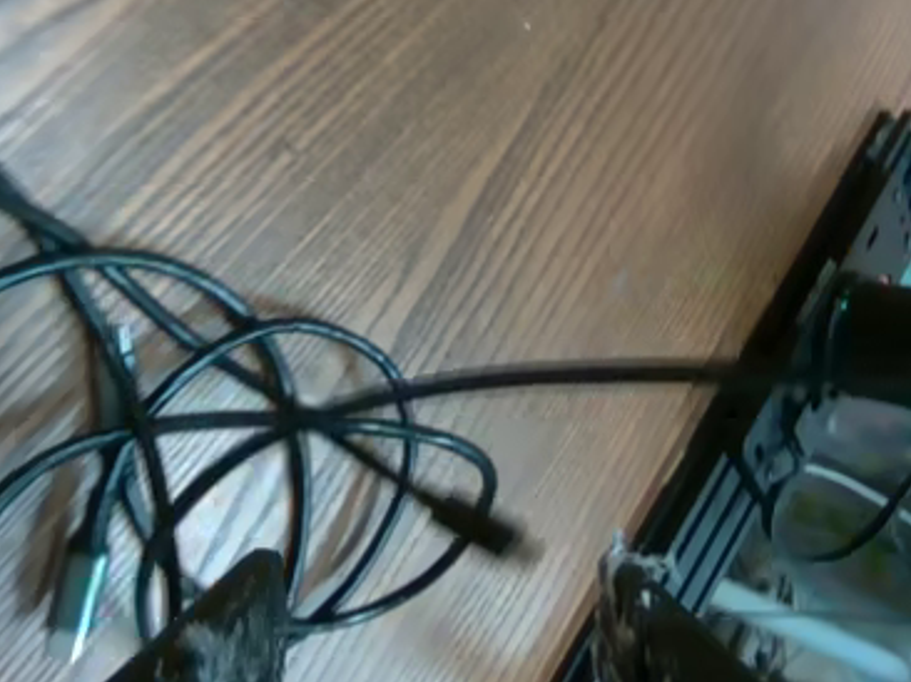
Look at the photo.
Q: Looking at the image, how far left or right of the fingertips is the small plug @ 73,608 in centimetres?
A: left by 10.3 centimeters
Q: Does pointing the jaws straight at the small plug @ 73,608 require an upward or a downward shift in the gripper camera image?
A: down
